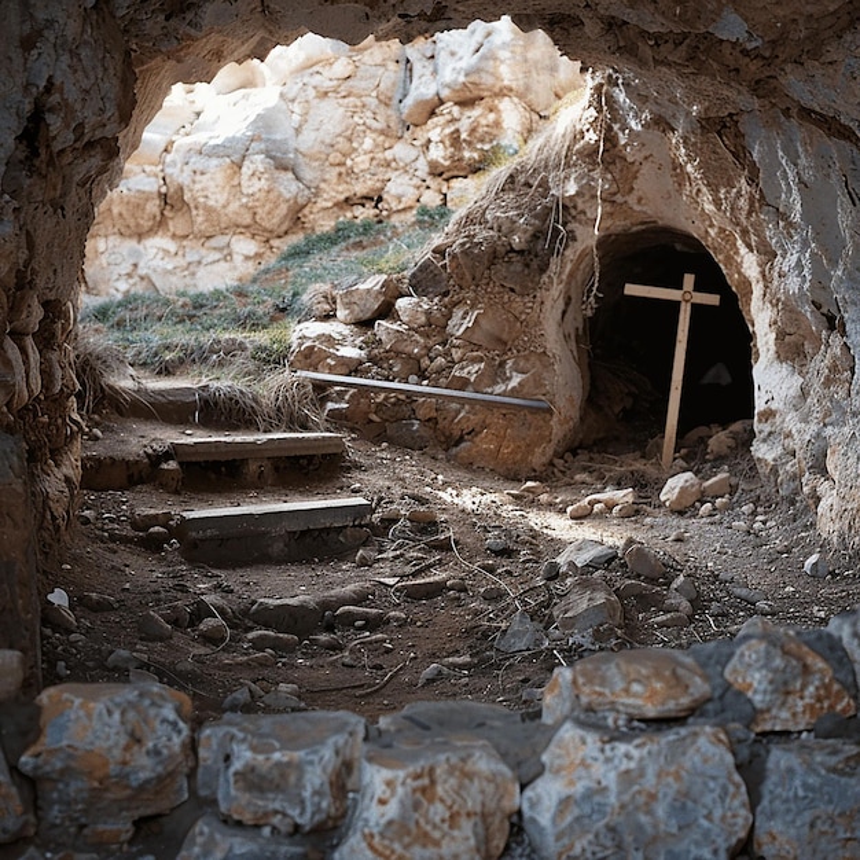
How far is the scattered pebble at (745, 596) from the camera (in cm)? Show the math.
Endpoints: (729, 589), (765, 599)
Actual span ≈ 16.2 cm
Apparent span = √((765 − 729)² + (599 − 589)²) = 37 px
Focal length ≈ 870 px
Distance = focal length × actual span ÷ apparent span = 870 × 16.2 ÷ 37 = 380.9 cm
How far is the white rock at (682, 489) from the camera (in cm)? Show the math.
Endpoints: (659, 495), (701, 495)
Actual span ≈ 26.5 cm
Apparent span = 701 − 659 = 42 px
Distance = focal length × actual span ÷ apparent span = 870 × 26.5 ÷ 42 = 548.9 cm
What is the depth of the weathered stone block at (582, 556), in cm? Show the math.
Endpoints: (555, 559), (616, 557)
Actual span ≈ 28.3 cm
Apparent span = √((616 − 555)² + (559 − 557)²) = 61 px
Distance = focal length × actual span ÷ apparent span = 870 × 28.3 ÷ 61 = 403.6 cm
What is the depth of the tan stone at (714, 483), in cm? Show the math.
Endpoints: (701, 485), (731, 485)
Actual span ≈ 19.1 cm
Apparent span = 731 − 701 = 30 px
Distance = focal length × actual span ÷ apparent span = 870 × 19.1 ÷ 30 = 553.9 cm
